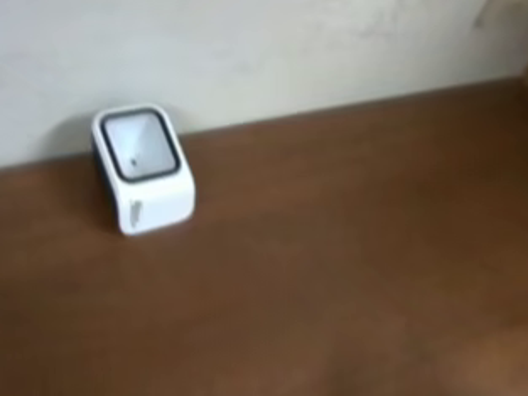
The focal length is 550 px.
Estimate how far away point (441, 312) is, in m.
0.683
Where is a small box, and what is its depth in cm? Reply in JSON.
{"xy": [137, 147], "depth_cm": 60.7}
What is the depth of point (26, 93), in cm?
57.9
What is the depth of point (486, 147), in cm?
92.0
